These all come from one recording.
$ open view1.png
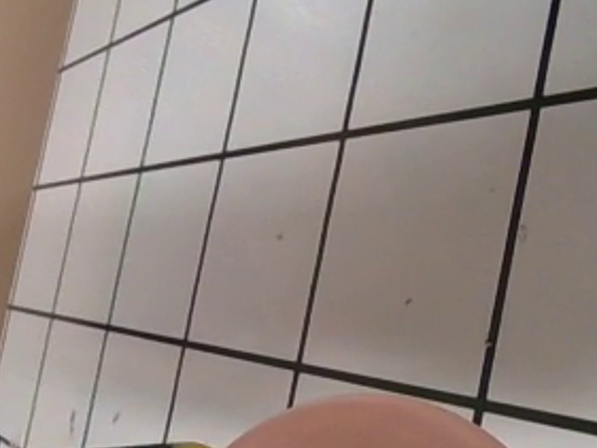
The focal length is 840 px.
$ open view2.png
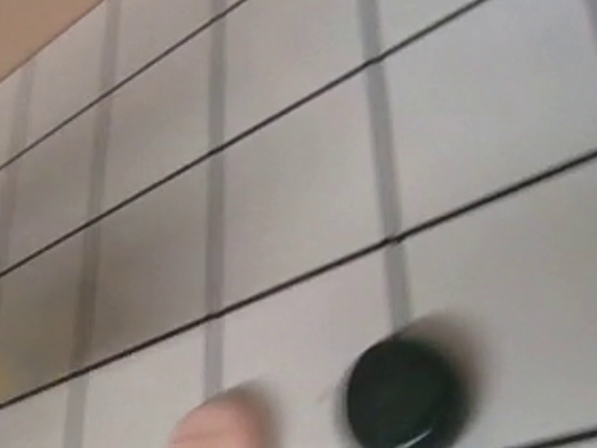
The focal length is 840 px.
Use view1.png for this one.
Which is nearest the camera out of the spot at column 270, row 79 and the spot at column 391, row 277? The spot at column 391, row 277 is nearer the lens.
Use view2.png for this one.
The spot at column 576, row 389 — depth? Looks like 0.272 meters.
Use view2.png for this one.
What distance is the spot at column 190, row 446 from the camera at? I'd say 0.344 meters.
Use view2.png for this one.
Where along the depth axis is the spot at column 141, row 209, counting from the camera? Close to 0.476 meters.
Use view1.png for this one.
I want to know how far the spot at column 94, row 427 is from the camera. I'd estimate 0.491 meters.
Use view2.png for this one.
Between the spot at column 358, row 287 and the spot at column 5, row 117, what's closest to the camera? The spot at column 358, row 287 is closest.
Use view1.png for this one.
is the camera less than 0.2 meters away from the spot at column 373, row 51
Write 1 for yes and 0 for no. 0
